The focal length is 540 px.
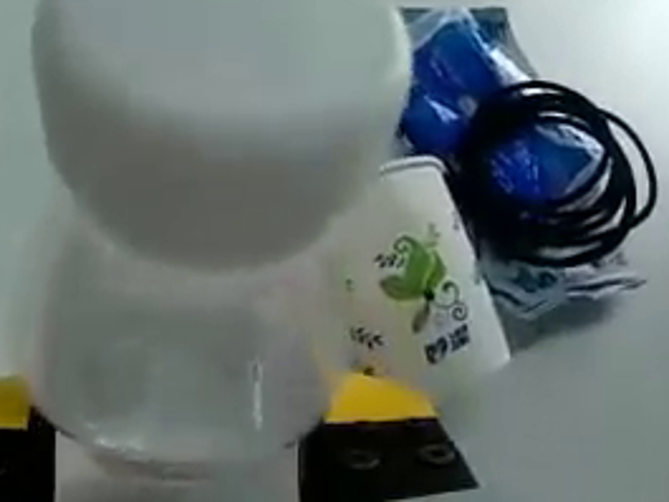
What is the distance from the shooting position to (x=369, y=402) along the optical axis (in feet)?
0.350

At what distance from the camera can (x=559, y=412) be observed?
0.760 ft

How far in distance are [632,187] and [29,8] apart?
1.217 feet

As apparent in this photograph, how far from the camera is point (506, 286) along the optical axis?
0.788 feet

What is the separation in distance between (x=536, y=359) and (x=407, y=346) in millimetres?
106

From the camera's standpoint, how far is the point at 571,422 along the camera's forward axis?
0.231 m

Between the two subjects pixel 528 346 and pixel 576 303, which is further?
pixel 576 303

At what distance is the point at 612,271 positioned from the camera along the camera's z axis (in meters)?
0.260

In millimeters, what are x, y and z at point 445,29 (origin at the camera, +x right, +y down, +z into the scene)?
(69, -120, 281)

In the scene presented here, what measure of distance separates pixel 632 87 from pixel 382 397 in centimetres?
42.6

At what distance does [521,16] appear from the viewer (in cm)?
41.1

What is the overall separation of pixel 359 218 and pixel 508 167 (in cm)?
12.9

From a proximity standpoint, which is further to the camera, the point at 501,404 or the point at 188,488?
the point at 501,404

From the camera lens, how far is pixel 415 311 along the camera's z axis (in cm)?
17.2

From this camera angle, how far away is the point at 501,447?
8.48 inches

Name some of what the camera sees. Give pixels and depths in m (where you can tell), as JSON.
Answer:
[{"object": "blue packet", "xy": [455, 87], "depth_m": 0.287}, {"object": "black coiled cable", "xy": [559, 180]}, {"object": "paper cup", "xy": [422, 283], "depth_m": 0.174}, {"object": "clear plastic bottle", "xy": [183, 238]}]

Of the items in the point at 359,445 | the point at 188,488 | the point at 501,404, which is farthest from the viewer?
the point at 501,404

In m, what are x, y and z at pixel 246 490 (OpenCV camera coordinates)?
(-0.026, 0.088, 0.179)
